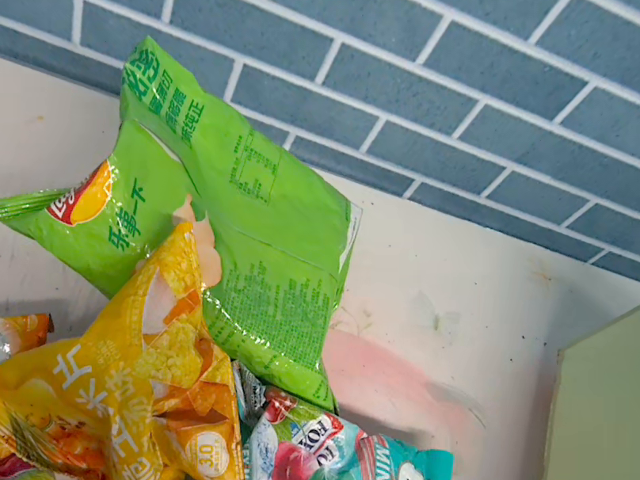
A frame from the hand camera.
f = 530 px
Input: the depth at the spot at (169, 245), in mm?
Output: The distance between the lens and the spot at (169, 245) is 236 millimeters.
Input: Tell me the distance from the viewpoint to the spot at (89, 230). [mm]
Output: The spot at (89, 230) has a depth from the camera of 246 millimeters.
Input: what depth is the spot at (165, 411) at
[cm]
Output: Relative to the camera, the spot at (165, 411) sits at a depth of 21.9 centimeters.
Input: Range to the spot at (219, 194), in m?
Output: The spot at (219, 194) lies at roughly 0.294 meters from the camera.
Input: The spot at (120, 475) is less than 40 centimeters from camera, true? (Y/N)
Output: Y
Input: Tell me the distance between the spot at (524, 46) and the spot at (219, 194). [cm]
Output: The distance from the spot at (524, 46) to the spot at (219, 194) is 25.7 centimeters.
